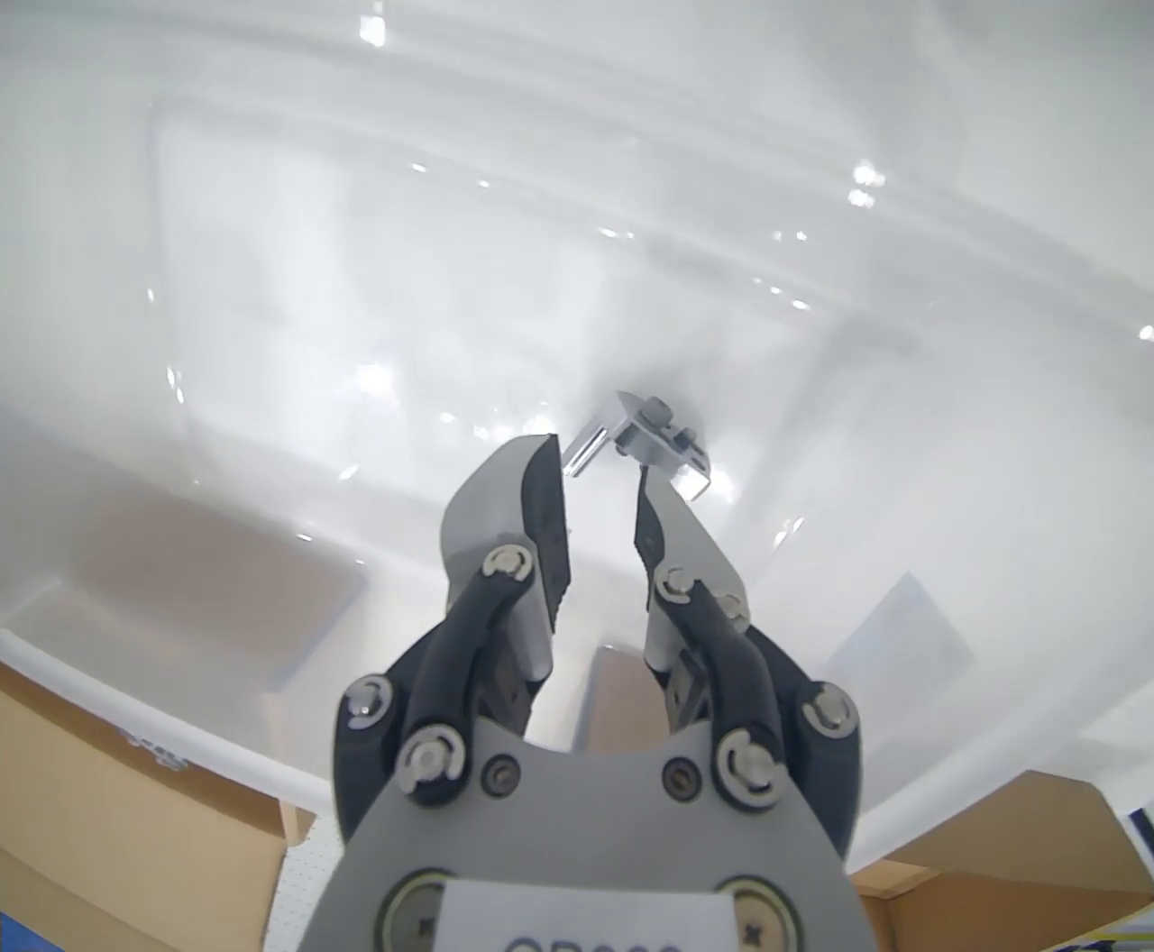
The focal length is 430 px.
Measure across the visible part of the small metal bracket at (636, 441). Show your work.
True size ~ 4.4 cm
Edges: (580, 431), (707, 455)
Apparent size = sqrt((707 - 580)**2 + (455 - 431)**2) = 129 px
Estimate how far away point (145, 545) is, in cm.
17.8
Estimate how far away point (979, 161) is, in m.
0.099
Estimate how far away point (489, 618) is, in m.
0.083
